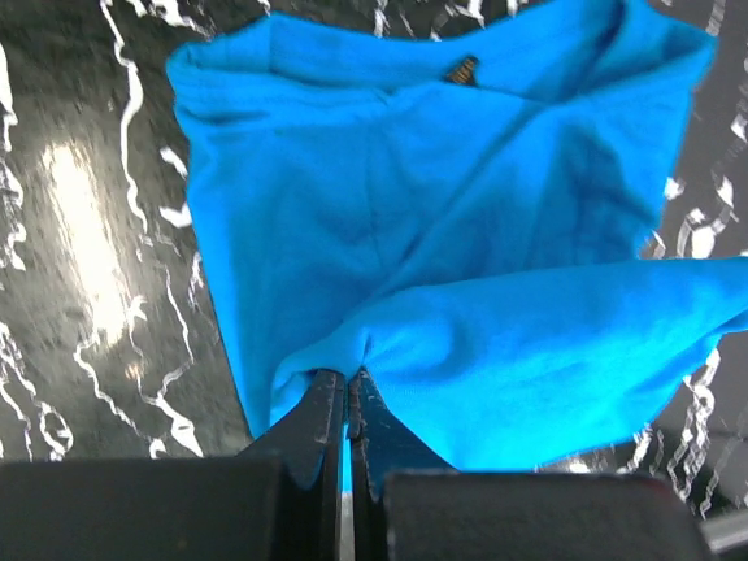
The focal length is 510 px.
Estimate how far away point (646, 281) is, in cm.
17.6
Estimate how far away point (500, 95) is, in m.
0.211
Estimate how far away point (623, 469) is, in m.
0.364
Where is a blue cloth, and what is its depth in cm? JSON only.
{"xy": [418, 227], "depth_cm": 22.4}
